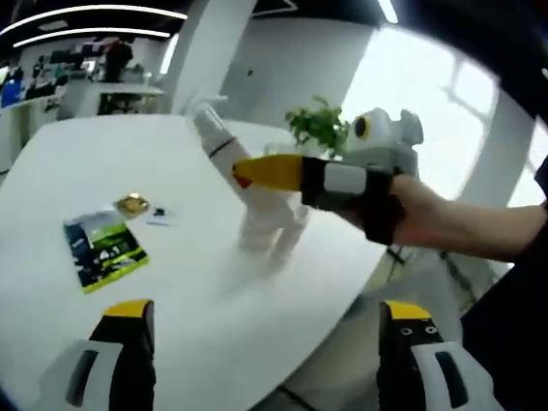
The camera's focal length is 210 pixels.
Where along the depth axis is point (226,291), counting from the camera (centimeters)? about 27.1 centimeters
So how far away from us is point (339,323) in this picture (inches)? about 11.9 inches
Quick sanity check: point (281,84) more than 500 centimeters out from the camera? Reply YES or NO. NO
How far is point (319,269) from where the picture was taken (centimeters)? about 38.4 centimeters
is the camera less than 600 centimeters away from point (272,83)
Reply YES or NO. YES
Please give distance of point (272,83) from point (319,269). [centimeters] about 316.3 centimeters
